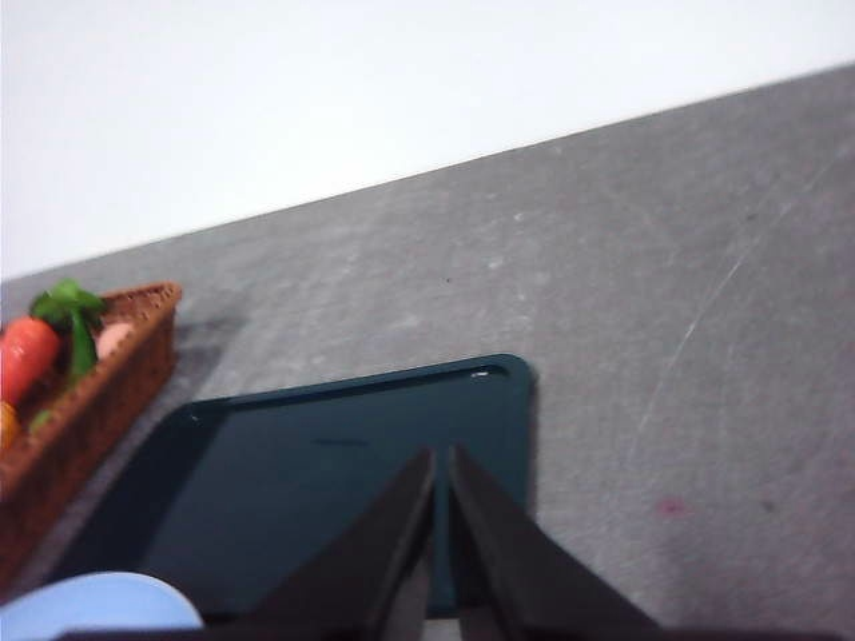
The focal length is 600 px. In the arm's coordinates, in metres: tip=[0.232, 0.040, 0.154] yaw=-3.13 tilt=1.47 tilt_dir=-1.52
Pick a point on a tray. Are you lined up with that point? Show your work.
Tray: pixel (242, 484)
Where the gripper would land, going straight down: below the picture
Offset right in the picture ≈ -0.165 m
Offset up in the picture ≈ 0.172 m
Picture right, in the arm's axes = (cos(yaw), sin(yaw)) = (cos(-3.13), sin(-3.13)) = (-1.000, -0.012)
Picture up, in the arm's axes = (-sin(yaw), cos(yaw)) = (0.012, -1.000)
Move = offset right * picture right + offset up * picture up = -0.165 * (-1.000, -0.012) + 0.172 * (0.012, -1.000) = (0.167, -0.170) m
New position = tip + move = (0.232, 0.040) + (0.167, -0.170) = (0.399, -0.130) m
Length of the move = sqrt(0.167^2 + (-0.170)^2) = 0.238 m
Lined up (within 0.02 m)? 0.238 >= 0.02, so no
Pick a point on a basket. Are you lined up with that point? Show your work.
Basket: pixel (46, 466)
Where the gripper would land, going straight down: below the picture
Offset right in the picture ≈ -0.274 m
Offset up in the picture ≈ 0.182 m
Picture right, in the arm's axes = (cos(yaw), sin(yaw)) = (cos(-3.13), sin(-3.13)) = (-1.000, -0.012)
Picture up, in the arm's axes = (-sin(yaw), cos(yaw)) = (0.012, -1.000)
Move = offset right * picture right + offset up * picture up = -0.274 * (-1.000, -0.012) + 0.182 * (0.012, -1.000) = (0.276, -0.179) m
New position = tip + move = (0.232, 0.040) + (0.276, -0.179) = (0.508, -0.139) m
Length of the move = sqrt(0.276^2 + (-0.179)^2) = 0.329 m
Lined up (within 0.02 m)? 0.329 >= 0.02, so no
